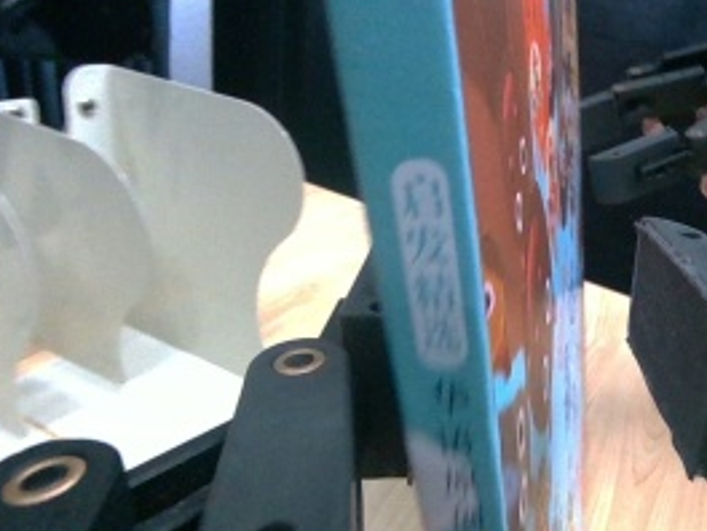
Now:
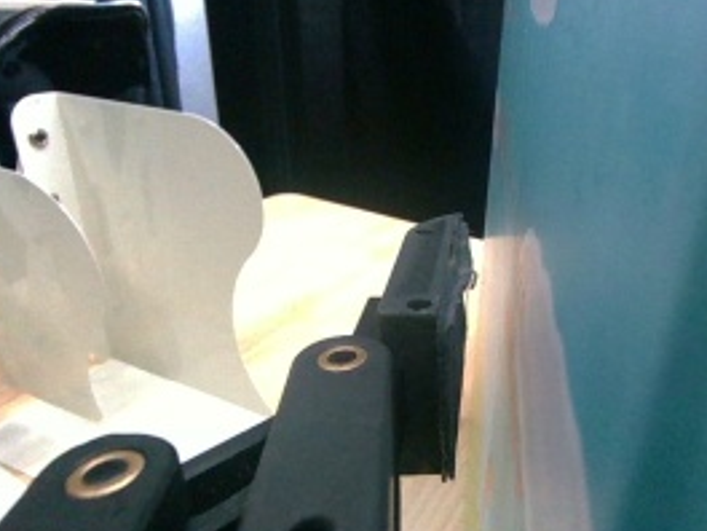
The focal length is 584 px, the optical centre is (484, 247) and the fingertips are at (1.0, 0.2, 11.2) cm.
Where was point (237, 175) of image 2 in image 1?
[278, 159]
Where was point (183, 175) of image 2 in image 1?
[219, 154]
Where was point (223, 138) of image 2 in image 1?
[269, 123]
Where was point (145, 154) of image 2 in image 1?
[183, 130]
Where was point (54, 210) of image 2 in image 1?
[110, 178]
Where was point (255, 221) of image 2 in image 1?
[293, 204]
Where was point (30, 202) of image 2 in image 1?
[78, 167]
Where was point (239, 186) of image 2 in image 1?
[280, 169]
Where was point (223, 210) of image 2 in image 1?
[258, 191]
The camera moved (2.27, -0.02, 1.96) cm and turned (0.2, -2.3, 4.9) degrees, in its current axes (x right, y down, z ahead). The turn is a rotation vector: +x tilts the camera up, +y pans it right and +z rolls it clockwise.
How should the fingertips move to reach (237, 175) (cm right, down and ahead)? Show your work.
Same point in image 1: (278, 159)
Lens distortion: small
Corrected for the turn = (278, 159) rotated by (-0.2, 2.3, -4.9) degrees = (298, 179)
Shift in x = 298 − 237 = 61 px
Pixels from centre = 298 − 484 = -186 px
Depth = (focal length × move right − pixels from centre × move ahead) / shift = (584 × 2.27 − (-186) × 1.96) / 61 = (1325.68 − (-364.56)) / 61 = 1690.24 / 61 = 27.7 cm
Right of the camera = (x − centre x) × depth / focal length = (237 − 484) × 27.7 / 584 = -11.7 cm
Down from the camera = (y − centre y) × depth / focal length = (175 − 247) × 27.7 / 584 = -3.4 cm
From the fingertips = (right, down, depth) − fingertips = (-11.7, -3.4, 27.7) − (1.0, 0.2, 11.2) = (-12.7, -3.6, 16.5) cm
Between the fingers? no
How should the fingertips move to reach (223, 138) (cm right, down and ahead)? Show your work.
Same point in image 1: (269, 123)
Lens distortion: small
Corrected for the turn = (269, 123) rotated by (-0.2, 2.3, -4.9) degrees = (286, 144)
Shift in x = 286 − 223 = 63 px
Pixels from centre = 286 − 484 = -198 px
Depth = (focal length × move right − pixels from centre × move ahead) / shift = (584 × 2.27 − (-198) × 1.96) / 63 = (1325.68 − (-388.08)) / 63 = 1713.76 / 63 = 27.2 cm
Right of the camera = (x − centre x) × depth / focal length = (223 − 484) × 27.2 / 584 = -12.2 cm
Down from the camera = (y − centre y) × depth / focal length = (138 − 247) × 27.2 / 584 = -5.1 cm
From the fingertips = (right, down, depth) − fingertips = (-12.2, -5.1, 27.2) − (1.0, 0.2, 11.2) = (-13.2, -5.3, 16.0) cm
Between the fingers? no
